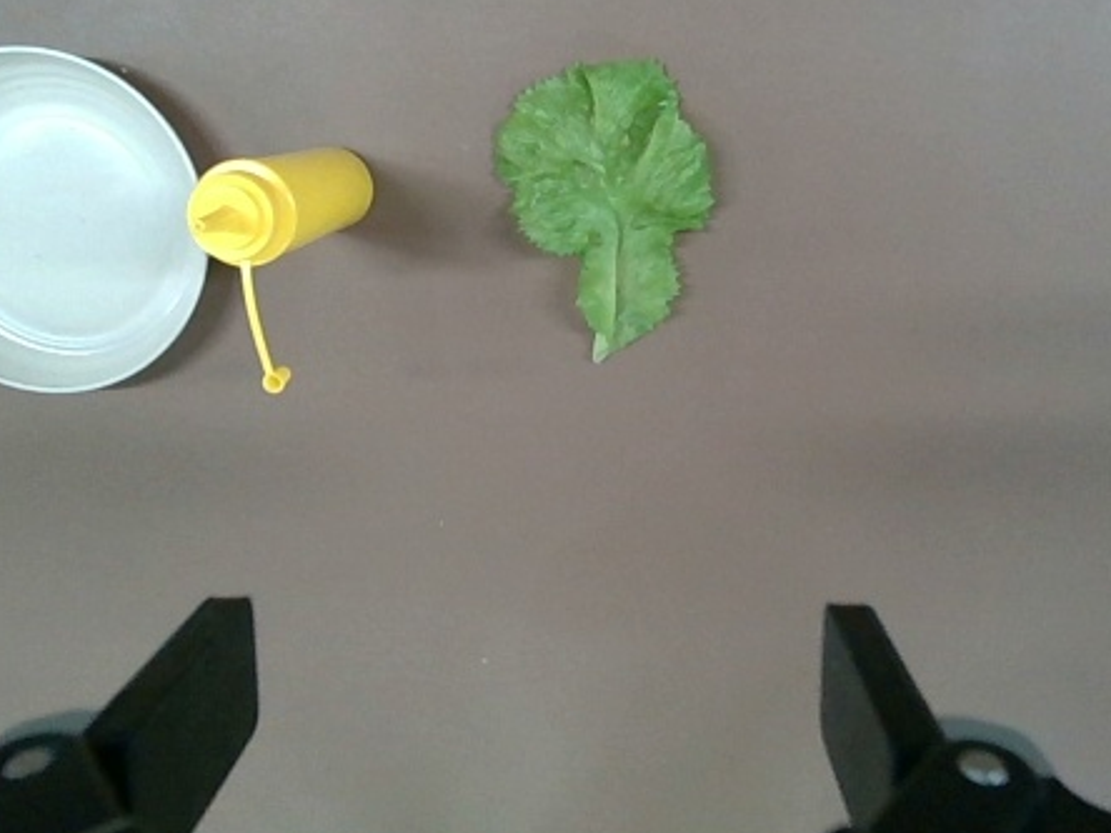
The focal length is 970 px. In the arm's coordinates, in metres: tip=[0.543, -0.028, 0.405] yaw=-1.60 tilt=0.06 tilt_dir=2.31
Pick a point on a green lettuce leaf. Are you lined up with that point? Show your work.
Green lettuce leaf: at (601, 163)
Where the gripper would land: (614, 273)
Error right in the picture ≈ -0.007 m
Error up in the picture ≈ 0.062 m
Picture right, in the arm's axes = (cos(yaw), sin(yaw)) = (cos(-1.60), sin(-1.60)) = (-0.029, -1.000)
Picture up, in the arm's axes = (-sin(yaw), cos(yaw)) = (1.000, -0.029)
Move = error right × picture right + error up × picture up = -0.007 × (-0.029, -1.000) + 0.062 × (1.000, -0.029) = (0.062, 0.005) m
Target = tip + move = (0.543, -0.028) + (0.062, 0.005) = (0.605, -0.023) m
Distance to move = √(0.062² + 0.005²) = 0.062 m
Lined up (within 0.02 m)? 0.062 ≥ 0.02, so no
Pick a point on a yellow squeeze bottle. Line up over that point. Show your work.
Yellow squeeze bottle: at (258, 208)
Where the gripper would land: (614, 273)
Error right in the picture ≈ -0.148 m
Error up in the picture ≈ 0.049 m
Picture right, in the arm's axes = (cos(yaw), sin(yaw)) = (cos(-1.60), sin(-1.60)) = (-0.029, -1.000)
Picture up, in the arm's axes = (-sin(yaw), cos(yaw)) = (1.000, -0.029)
Move = error right × picture right + error up × picture up = -0.148 × (-0.029, -1.000) + 0.049 × (1.000, -0.029) = (0.053, 0.147) m
Target = tip + move = (0.543, -0.028) + (0.053, 0.147) = (0.596, 0.119) m
Distance to move = √(0.053² + 0.147²) = 0.156 m
Lined up before the move (within 0.02 m)? 0.156 ≥ 0.02, so no
